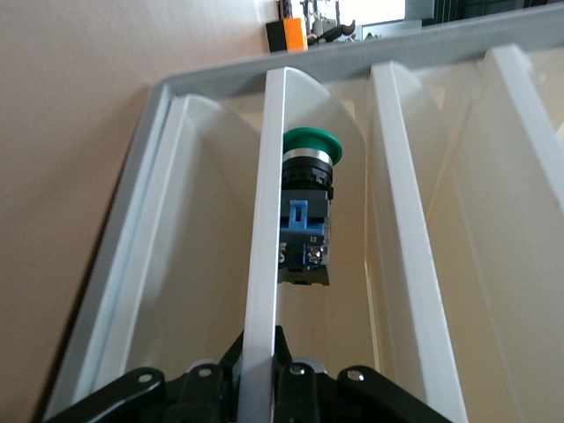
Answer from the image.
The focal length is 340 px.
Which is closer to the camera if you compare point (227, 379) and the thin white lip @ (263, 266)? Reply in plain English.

Point (227, 379), it seems.

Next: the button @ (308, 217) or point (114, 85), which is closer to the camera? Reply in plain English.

the button @ (308, 217)

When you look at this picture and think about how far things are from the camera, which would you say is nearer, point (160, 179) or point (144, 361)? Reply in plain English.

Point (144, 361) is the nearer one.

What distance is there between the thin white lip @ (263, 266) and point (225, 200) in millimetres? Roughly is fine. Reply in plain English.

Around 152 millimeters.

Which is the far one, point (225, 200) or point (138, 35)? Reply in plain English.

Point (225, 200) sits farther back.

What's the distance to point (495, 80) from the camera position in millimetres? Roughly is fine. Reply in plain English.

That's 191 millimeters.

